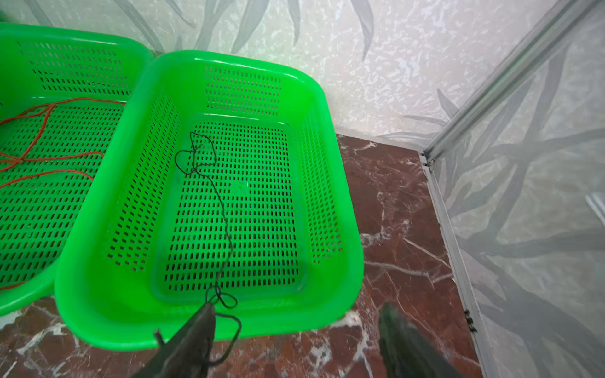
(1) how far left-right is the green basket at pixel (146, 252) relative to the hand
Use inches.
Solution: Maybe 6.7 in left.
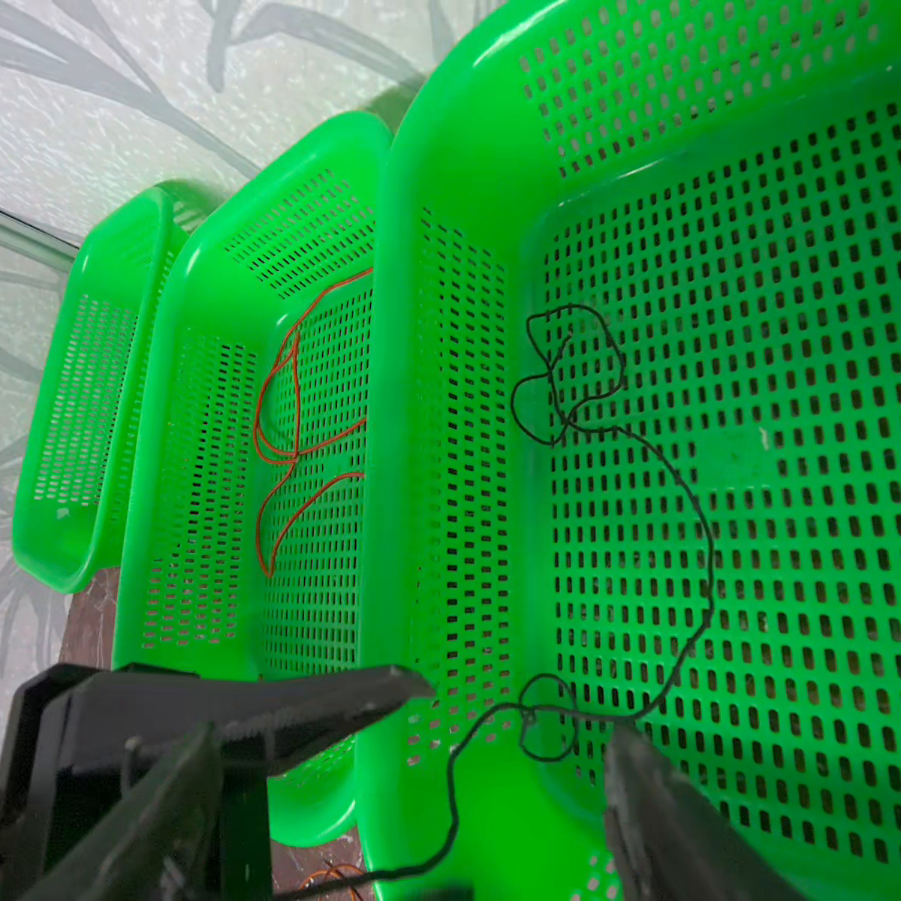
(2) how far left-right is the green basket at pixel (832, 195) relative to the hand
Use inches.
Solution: Maybe 7.4 in right.
